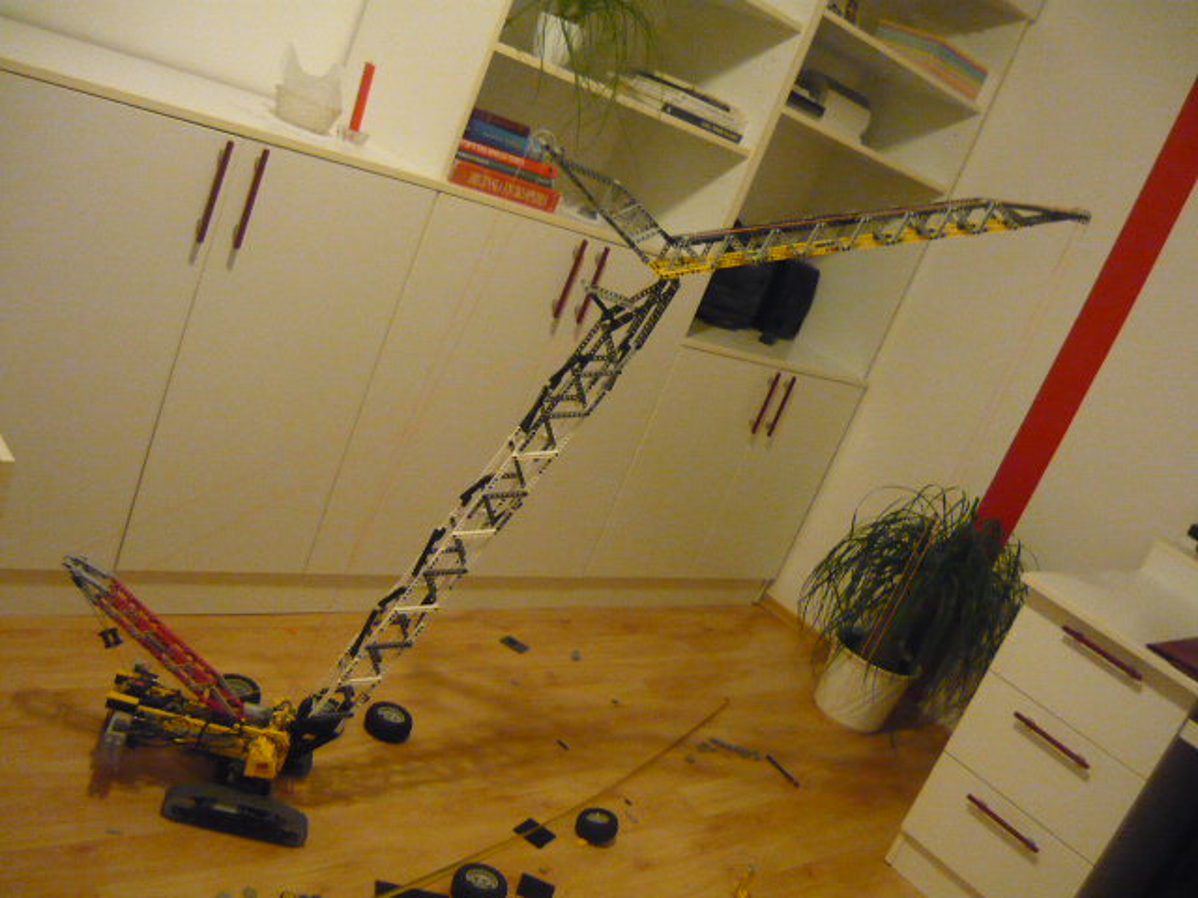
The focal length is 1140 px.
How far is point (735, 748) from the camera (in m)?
2.851
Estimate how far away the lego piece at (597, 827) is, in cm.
231.4
